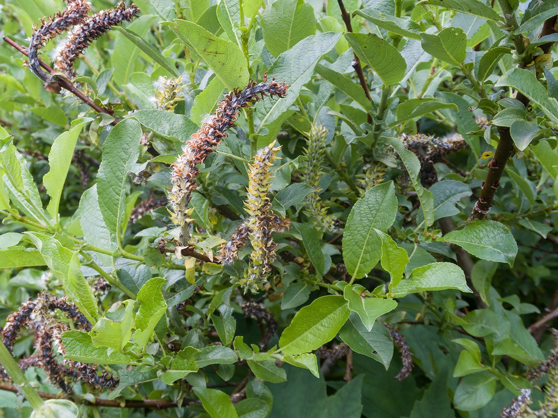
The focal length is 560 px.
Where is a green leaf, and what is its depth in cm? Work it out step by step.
Location: (117, 172)
Opposite edges: (110, 233), (126, 119)
Size in pixels = √((126 - 110)² + (233 - 119)²) = 115 px
Real size ≈ 5.1 cm
Depth = focal length · real size / size in pixels = 560 · 5.1 / 115 = 24.8 cm
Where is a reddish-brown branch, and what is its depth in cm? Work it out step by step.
Location: (63, 82)
Opposite edges: (3, 37), (117, 122)
Size in pixels = √((117 - 3)² + (122 - 37)²) = 142 px
Real size ≈ 6.7 cm
Depth = focal length · real size / size in pixels = 560 · 6.7 / 142 = 26.4 cm
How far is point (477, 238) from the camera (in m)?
0.252
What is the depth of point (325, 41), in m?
0.226
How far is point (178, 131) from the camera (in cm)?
23.7
